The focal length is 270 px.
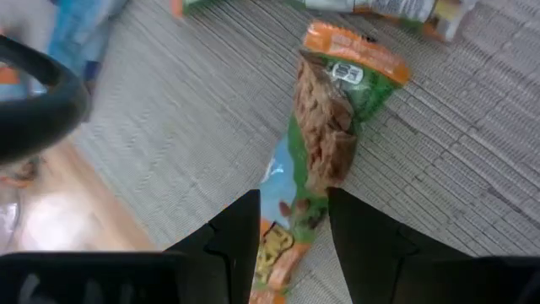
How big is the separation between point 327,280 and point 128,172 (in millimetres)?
146

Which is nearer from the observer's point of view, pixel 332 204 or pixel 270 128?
pixel 332 204

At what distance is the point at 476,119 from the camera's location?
105 millimetres

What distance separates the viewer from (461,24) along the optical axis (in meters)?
0.10

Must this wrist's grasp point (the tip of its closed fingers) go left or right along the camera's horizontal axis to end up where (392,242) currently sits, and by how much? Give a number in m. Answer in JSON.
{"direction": "right", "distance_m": 0.018}

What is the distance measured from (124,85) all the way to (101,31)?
3.7cm

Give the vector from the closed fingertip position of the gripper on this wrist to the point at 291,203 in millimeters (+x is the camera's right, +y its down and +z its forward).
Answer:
(-1, 3, 13)

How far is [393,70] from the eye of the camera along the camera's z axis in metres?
0.10

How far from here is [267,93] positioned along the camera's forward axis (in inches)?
5.48

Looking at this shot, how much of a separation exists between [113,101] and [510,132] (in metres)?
0.22

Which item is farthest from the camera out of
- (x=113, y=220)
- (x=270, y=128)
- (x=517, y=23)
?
(x=113, y=220)

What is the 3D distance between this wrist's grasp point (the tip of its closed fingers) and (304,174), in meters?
0.01

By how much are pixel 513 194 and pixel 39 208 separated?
33.4cm

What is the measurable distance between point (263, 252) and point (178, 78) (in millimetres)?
110

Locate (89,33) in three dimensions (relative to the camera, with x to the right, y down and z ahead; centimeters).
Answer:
(-11.6, -7.7, 17.2)

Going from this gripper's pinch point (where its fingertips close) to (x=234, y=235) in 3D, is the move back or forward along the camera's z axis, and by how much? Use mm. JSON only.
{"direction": "back", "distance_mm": 41}

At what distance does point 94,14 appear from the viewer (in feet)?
0.55

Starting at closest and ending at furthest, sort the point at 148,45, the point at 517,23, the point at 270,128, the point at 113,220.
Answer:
1. the point at 517,23
2. the point at 270,128
3. the point at 148,45
4. the point at 113,220

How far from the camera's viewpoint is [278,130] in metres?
0.14

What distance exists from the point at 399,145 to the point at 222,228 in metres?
0.08

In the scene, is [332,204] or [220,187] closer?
[332,204]

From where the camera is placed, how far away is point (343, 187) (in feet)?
0.42

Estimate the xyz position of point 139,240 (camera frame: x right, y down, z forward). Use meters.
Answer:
(-0.092, 0.060, 0.189)

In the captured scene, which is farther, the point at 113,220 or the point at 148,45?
the point at 113,220

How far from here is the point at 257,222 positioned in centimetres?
9.4

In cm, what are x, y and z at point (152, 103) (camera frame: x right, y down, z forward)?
(-7.6, -3.2, 17.2)

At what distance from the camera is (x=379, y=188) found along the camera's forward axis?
121 millimetres
